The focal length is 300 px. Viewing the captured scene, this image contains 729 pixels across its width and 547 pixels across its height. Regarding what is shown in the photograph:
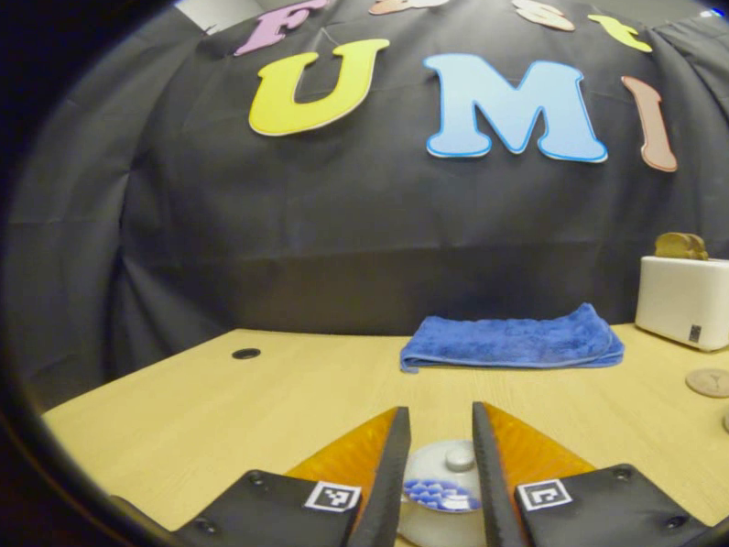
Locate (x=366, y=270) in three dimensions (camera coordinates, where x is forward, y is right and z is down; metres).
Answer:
(0.559, 0.004, -0.006)

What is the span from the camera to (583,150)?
16.30 inches

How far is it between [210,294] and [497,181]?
0.712m

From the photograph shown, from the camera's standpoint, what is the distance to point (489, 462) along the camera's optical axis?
74 millimetres

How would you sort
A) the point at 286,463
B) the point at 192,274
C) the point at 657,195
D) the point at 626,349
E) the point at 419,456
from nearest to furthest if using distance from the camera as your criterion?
the point at 419,456
the point at 286,463
the point at 626,349
the point at 657,195
the point at 192,274

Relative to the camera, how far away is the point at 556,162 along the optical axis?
436 mm

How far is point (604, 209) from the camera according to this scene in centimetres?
41.8

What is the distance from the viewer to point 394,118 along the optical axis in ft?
1.683

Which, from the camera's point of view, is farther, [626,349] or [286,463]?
[626,349]

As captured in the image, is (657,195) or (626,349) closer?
(626,349)

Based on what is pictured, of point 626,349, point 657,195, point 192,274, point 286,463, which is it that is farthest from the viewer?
point 192,274

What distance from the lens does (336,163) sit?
55.1 centimetres

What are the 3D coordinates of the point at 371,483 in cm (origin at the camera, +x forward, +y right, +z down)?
(7.1, -0.3, 7.5)

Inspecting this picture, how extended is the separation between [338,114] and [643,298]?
0.771 metres

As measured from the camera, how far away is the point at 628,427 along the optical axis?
15.8 cm

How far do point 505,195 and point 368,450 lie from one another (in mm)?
515

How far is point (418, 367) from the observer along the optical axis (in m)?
0.414

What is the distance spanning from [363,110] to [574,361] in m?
0.652

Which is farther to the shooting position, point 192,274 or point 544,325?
point 192,274

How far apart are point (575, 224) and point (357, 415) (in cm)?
51.9

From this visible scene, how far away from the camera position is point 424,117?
0.497 meters

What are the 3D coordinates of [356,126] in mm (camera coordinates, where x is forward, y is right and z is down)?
(535, -33, -338)

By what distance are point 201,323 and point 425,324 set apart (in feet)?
1.926
